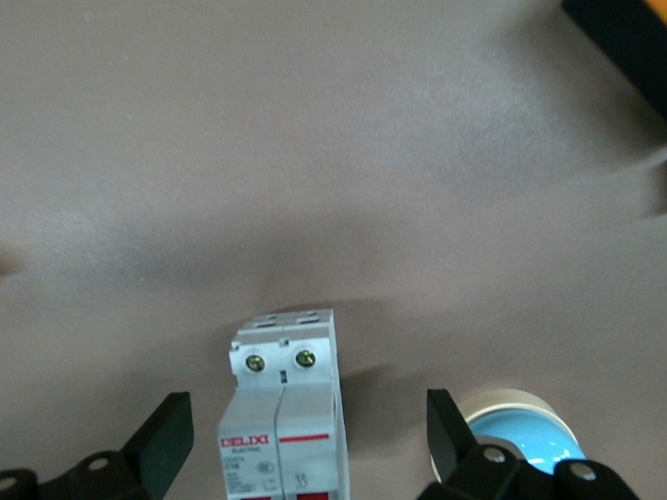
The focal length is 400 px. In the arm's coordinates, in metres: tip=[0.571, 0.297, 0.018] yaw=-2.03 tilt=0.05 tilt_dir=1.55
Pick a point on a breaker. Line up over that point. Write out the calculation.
Breaker: at (281, 431)
Where the gripper would land: (309, 398)
Gap right in the picture ≈ -0.004 m
Gap up in the picture ≈ 0.011 m, after correcting for the viewing angle (in raw pixels, the point is below the landing spot)
Picture right, in the arm's axes = (cos(yaw), sin(yaw)) = (cos(-2.03), sin(-2.03)) = (-0.443, -0.896)
Picture up, in the arm's axes = (-sin(yaw), cos(yaw)) = (0.896, -0.443)
Move = gap right × picture right + gap up × picture up = -0.004 × (-0.443, -0.896) + 0.011 × (0.896, -0.443) = (0.012, -0.001) m
Target = tip + move = (0.571, 0.297) + (0.012, -0.001) = (0.583, 0.296) m
Distance to move = √(0.012² + (-0.001)²) = 0.012 m
Lined up already (within 0.02 m)? 0.012 < 0.02, so yes
